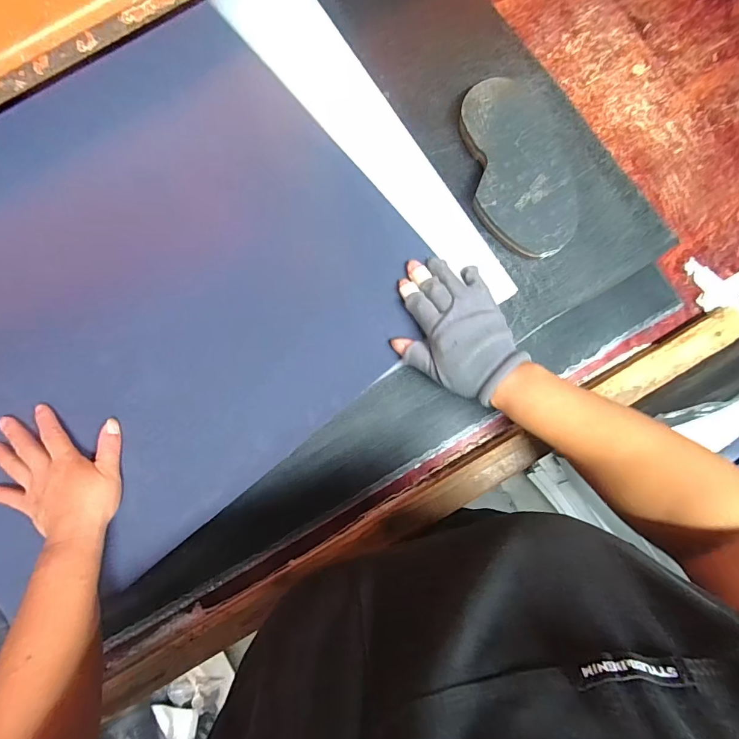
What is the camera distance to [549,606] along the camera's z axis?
206mm

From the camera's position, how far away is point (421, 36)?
0.501m

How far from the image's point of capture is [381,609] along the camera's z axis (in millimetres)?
229

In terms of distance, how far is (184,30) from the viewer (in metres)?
0.468

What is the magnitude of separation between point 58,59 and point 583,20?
571 mm

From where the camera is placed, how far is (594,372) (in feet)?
1.509

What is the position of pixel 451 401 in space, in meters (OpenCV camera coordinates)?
(0.086, 0.035, 0.455)

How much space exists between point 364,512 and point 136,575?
0.760 feet

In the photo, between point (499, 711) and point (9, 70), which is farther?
point (9, 70)

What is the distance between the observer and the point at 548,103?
0.484 m

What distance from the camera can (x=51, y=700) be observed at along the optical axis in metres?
0.300

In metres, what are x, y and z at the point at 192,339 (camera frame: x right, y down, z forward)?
(-0.193, -0.032, 0.453)

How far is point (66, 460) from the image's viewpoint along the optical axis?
0.395m

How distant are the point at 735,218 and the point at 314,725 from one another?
605 millimetres

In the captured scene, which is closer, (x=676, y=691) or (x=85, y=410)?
(x=676, y=691)

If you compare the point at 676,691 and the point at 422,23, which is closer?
the point at 676,691

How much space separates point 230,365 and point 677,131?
55.9cm

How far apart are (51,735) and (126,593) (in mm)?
116

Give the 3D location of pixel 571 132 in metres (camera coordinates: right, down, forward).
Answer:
(0.221, -0.260, 0.480)

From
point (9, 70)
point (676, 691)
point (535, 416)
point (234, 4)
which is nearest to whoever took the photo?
point (676, 691)

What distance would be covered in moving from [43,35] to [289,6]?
9.81 inches

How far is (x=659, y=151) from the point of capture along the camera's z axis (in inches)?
19.21

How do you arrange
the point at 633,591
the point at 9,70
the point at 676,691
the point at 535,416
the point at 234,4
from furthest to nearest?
1. the point at 234,4
2. the point at 9,70
3. the point at 535,416
4. the point at 633,591
5. the point at 676,691
